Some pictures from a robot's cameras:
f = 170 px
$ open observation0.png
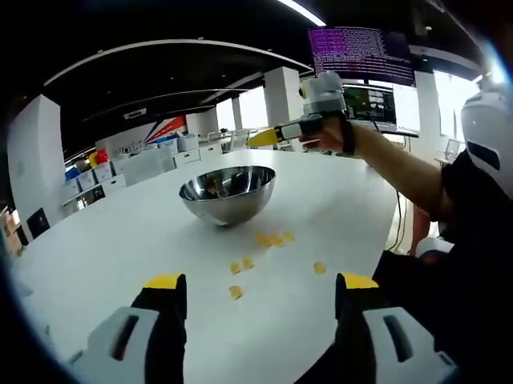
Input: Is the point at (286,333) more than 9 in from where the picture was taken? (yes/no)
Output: No.
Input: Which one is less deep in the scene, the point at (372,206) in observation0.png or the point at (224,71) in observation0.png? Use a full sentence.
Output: Measured from the camera, the closer of the point at (372,206) in observation0.png and the point at (224,71) in observation0.png is the point at (372,206) in observation0.png.
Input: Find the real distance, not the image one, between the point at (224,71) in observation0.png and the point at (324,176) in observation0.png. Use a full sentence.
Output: The 3D distance between the point at (224,71) in observation0.png and the point at (324,176) in observation0.png comes to 183.1 in.
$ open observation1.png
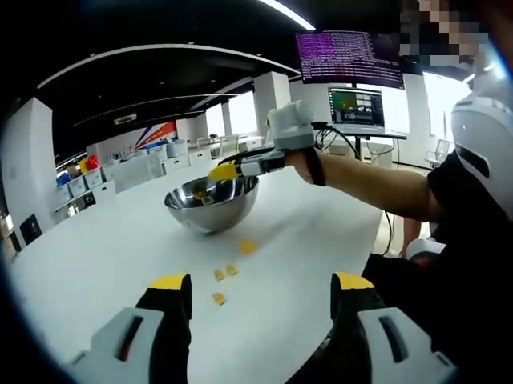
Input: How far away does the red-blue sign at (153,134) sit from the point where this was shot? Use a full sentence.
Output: Judging by eye, the red-blue sign at (153,134) is 234.8 in from the camera.
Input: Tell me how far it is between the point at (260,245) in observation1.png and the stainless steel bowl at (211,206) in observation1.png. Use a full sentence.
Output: The direct distance between the point at (260,245) in observation1.png and the stainless steel bowl at (211,206) in observation1.png works out to 4.3 in.
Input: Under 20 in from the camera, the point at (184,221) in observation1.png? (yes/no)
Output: Yes.
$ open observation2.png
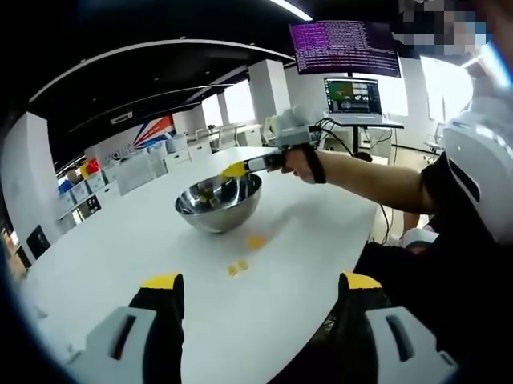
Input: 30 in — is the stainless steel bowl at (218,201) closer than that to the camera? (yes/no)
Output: Yes.
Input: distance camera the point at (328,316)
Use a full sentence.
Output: From the lens, the point at (328,316) is about 6.7 in away.
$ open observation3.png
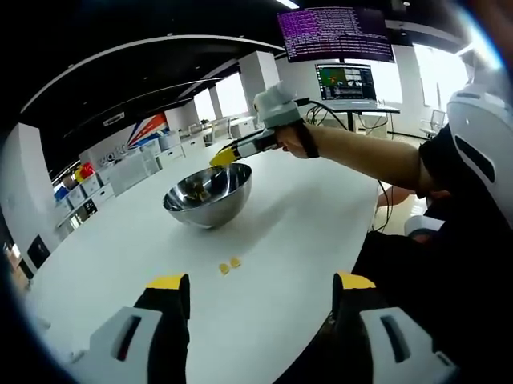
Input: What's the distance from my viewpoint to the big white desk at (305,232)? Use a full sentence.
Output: Along the camera's viewing axis, the big white desk at (305,232) is 11.3 in out.
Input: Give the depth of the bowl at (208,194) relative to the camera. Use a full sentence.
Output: The camera's distance to the bowl at (208,194) comes out to 15.1 in.
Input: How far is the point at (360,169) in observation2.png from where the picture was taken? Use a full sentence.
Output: The camera's distance to the point at (360,169) in observation2.png comes out to 11.4 in.
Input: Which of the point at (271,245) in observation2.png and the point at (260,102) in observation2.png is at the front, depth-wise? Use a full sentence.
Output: The point at (271,245) in observation2.png and the point at (260,102) in observation2.png differ in depth, and the closer of them is the point at (271,245) in observation2.png.
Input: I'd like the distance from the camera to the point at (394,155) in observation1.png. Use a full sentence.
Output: The point at (394,155) in observation1.png has a depth from the camera of 118.4 in.
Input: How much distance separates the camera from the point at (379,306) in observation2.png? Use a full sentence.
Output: The point at (379,306) in observation2.png lies at roughly 2.2 in from the camera.
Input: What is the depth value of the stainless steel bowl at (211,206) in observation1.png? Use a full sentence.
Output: The scene depth at the stainless steel bowl at (211,206) in observation1.png is 10.0 in.
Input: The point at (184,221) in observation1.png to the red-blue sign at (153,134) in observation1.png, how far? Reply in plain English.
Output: Straight-line distance, the point at (184,221) in observation1.png to the red-blue sign at (153,134) in observation1.png: 307.2 in.
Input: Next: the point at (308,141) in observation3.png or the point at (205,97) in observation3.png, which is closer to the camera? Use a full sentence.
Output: Comparing how far the point at (308,141) in observation3.png and the point at (205,97) in observation3.png are from the camera, the nearer is the point at (308,141) in observation3.png.
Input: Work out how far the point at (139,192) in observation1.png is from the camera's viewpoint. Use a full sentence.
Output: From the lens, the point at (139,192) in observation1.png is about 29.0 in away.
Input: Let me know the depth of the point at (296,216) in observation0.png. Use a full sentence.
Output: Seen from the camera, the point at (296,216) in observation0.png lies at a depth of 13.9 in.
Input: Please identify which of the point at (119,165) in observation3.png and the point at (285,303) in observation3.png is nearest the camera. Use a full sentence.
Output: From the camera's viewpoint, the closer of the point at (119,165) in observation3.png and the point at (285,303) in observation3.png is the point at (285,303) in observation3.png.
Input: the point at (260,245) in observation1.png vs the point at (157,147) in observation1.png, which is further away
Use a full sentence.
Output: Comparing how far the point at (260,245) in observation1.png and the point at (157,147) in observation1.png are from the camera, the farther is the point at (157,147) in observation1.png.
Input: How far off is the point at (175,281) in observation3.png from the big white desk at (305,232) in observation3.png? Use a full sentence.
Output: Going straight from the big white desk at (305,232) in observation3.png to the point at (175,281) in observation3.png covers 9.5 in.
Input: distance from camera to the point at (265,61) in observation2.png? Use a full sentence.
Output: The point at (265,61) in observation2.png has a depth from the camera of 126.6 in.
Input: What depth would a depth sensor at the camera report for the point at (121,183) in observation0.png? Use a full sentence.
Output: Relative to the camera, the point at (121,183) in observation0.png sits at a depth of 61.1 in.
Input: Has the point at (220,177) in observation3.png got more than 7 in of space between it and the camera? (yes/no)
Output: Yes.
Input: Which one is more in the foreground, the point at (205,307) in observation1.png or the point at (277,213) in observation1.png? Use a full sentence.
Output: Looking at the point at (205,307) in observation1.png and the point at (277,213) in observation1.png, what sits nearer the lens is the point at (205,307) in observation1.png.
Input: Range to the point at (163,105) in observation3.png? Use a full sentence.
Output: From the lens, the point at (163,105) in observation3.png is about 212.7 in away.
